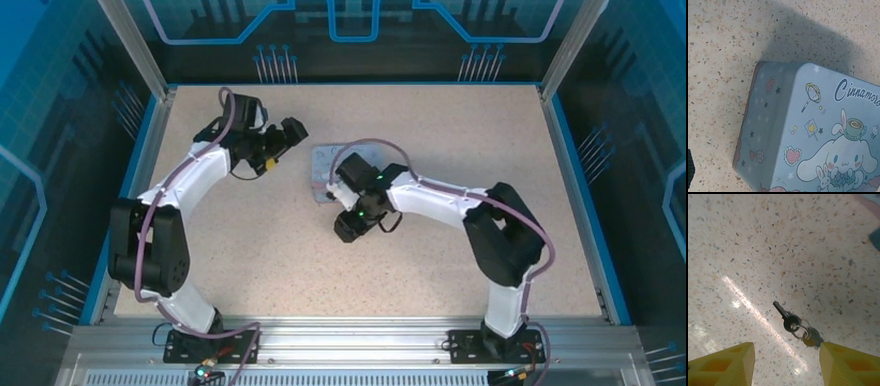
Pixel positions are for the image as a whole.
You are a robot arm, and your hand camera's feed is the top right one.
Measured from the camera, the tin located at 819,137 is 199 millimetres away.
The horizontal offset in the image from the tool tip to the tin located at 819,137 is 18 millimetres right.
